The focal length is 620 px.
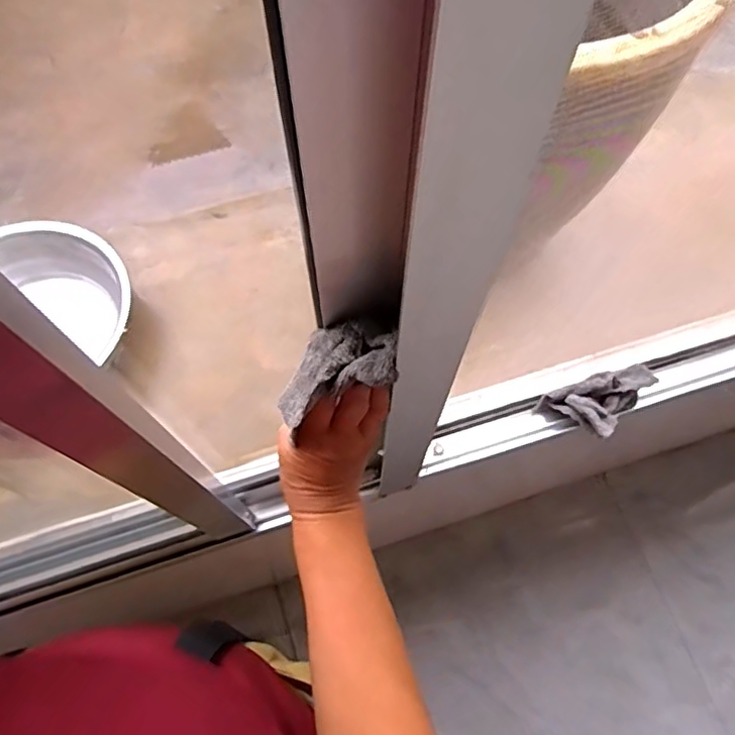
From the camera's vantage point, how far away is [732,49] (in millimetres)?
2237

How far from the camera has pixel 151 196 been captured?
1.961m

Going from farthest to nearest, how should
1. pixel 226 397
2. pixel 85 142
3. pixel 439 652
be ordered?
pixel 85 142, pixel 226 397, pixel 439 652

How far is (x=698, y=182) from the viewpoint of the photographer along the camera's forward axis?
6.235 feet

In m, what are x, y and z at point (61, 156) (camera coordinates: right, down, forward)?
(-0.965, -0.663, 1.951)

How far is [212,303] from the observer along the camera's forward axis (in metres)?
1.829

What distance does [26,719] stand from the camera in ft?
0.903

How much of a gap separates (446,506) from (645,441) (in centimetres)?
51.6

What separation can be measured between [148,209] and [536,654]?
1.661 metres

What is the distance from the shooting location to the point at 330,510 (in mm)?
488

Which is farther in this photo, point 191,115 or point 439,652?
point 191,115

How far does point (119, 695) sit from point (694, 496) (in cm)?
151.8

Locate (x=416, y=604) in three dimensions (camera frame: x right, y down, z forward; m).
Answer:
(0.110, 0.533, 1.395)

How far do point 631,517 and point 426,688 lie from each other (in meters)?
0.643

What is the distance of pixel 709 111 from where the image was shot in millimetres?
1918

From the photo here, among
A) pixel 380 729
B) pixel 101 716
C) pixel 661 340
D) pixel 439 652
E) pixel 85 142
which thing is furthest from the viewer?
pixel 85 142

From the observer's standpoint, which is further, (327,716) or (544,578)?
(544,578)

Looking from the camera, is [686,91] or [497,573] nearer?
[497,573]

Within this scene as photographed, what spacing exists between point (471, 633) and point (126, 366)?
115.4cm

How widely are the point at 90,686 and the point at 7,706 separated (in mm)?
38

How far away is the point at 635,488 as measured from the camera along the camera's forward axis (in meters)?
1.527

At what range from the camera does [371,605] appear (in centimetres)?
45.8

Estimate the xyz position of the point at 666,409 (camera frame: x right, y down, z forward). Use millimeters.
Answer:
(714, 100, 1476)
